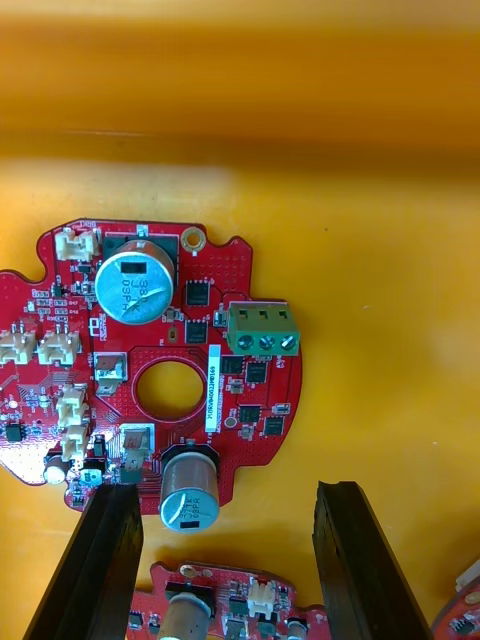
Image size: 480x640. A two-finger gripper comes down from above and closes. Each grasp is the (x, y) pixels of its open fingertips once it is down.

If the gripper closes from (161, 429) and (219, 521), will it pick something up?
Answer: Yes

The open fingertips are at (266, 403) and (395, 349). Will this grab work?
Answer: No

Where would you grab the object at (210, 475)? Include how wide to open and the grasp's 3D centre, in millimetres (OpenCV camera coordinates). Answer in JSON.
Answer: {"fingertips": [[122, 482], [251, 475]], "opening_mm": 38, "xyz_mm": [-12, 50, 115]}

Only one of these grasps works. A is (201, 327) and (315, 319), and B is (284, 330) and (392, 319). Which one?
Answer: A

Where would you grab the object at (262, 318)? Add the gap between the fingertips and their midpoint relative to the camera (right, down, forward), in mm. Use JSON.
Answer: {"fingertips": [[256, 375], [263, 262]], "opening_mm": 31, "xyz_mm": [7, 3, 101]}

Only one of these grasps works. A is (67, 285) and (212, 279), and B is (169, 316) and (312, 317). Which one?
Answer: A

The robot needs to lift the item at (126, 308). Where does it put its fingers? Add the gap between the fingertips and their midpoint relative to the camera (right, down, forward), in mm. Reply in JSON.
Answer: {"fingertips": [[59, 240], [214, 306]], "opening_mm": 39, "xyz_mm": [-21, -8, 93]}

